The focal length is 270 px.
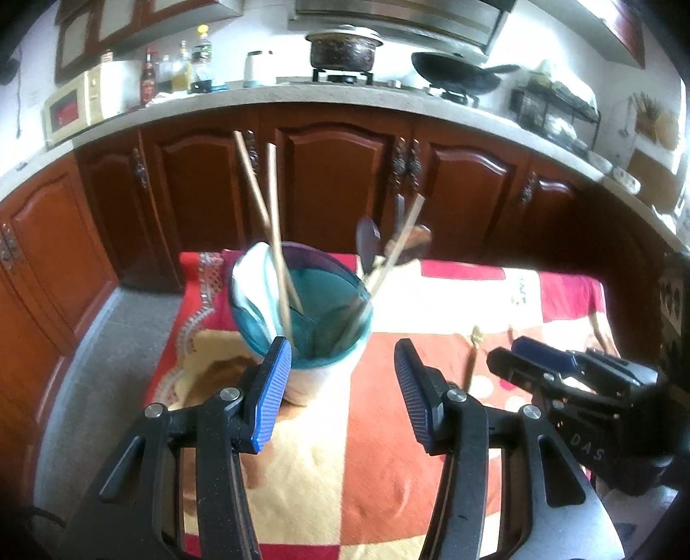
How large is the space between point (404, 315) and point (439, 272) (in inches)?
3.47

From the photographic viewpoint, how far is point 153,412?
6.3 cm

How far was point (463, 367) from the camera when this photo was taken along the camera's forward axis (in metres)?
0.319

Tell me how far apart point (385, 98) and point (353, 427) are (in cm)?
66.3

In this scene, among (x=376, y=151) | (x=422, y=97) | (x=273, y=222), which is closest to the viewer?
(x=273, y=222)

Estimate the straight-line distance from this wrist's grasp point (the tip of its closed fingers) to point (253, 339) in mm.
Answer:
93

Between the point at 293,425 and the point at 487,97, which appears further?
the point at 487,97

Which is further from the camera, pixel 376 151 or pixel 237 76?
pixel 237 76

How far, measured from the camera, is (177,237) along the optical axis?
81.2 cm

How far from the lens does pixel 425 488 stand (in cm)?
20.2

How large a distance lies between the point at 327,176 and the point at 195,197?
0.424m

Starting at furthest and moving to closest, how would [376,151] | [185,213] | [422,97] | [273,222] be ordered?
[185,213]
[376,151]
[422,97]
[273,222]

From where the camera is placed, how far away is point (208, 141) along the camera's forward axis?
0.599 m

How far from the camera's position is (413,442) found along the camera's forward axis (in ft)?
0.799

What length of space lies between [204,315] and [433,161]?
66.5cm

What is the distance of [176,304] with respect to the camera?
1.002 meters

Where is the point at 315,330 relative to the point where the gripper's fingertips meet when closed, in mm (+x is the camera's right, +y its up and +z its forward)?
(-24, -10, 117)

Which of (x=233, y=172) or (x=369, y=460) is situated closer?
(x=369, y=460)

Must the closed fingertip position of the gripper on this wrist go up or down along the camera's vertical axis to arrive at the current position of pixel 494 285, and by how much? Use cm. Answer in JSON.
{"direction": "up", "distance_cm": 2.9}

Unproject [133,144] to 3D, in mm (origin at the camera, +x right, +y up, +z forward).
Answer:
(-653, 435, 557)

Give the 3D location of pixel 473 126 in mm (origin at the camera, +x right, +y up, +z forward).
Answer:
(351, 413, 549)

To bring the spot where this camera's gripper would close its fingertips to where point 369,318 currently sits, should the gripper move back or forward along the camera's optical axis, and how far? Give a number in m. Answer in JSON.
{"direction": "forward", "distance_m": 0.095}

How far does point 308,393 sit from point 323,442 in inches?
2.56

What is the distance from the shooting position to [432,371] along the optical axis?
0.088 m

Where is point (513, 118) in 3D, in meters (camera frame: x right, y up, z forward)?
(0.882, 0.836, 0.948)

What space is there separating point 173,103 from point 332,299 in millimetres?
718

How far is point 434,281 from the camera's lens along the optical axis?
0.382 metres
